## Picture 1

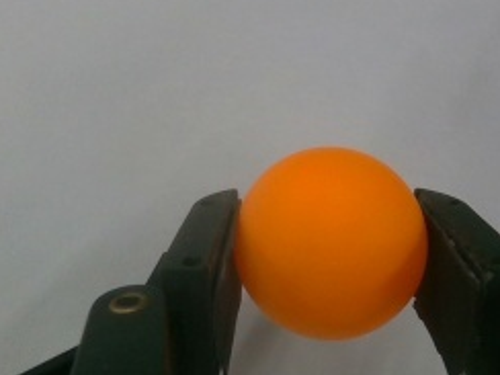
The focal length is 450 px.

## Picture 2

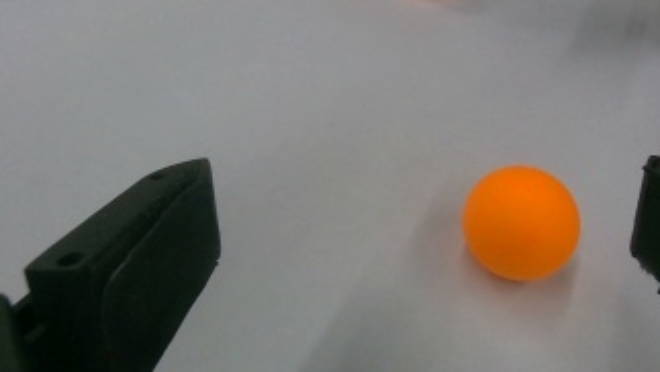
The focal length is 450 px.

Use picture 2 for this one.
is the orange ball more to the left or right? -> right
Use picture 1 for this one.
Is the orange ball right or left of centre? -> right
